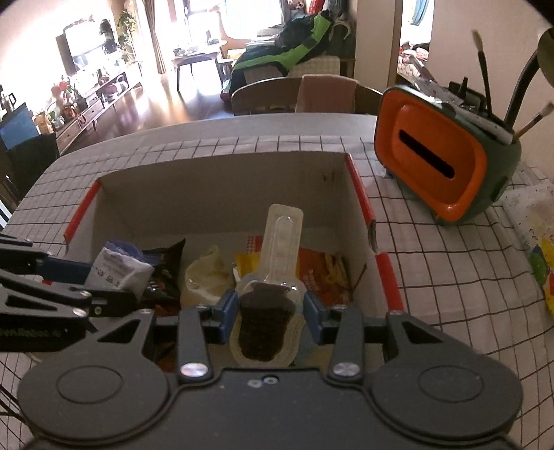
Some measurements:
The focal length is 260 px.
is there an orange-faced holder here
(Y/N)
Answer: Y
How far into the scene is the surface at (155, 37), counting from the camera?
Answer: Approximately 313.8cm
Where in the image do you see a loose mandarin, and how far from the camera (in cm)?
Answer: Not in this picture
